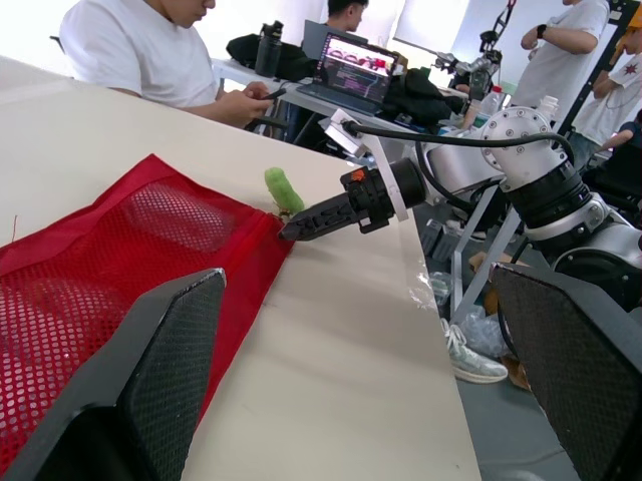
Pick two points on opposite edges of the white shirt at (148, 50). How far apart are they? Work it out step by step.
Real size ≈ 36.1 cm
Edges: (61, 25), (211, 69)
Size in the image = √((211 - 61)² + (69 - 25)²) = 156 px
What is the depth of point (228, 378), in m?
0.248
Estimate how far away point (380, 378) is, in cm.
28.6
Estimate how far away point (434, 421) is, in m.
0.266
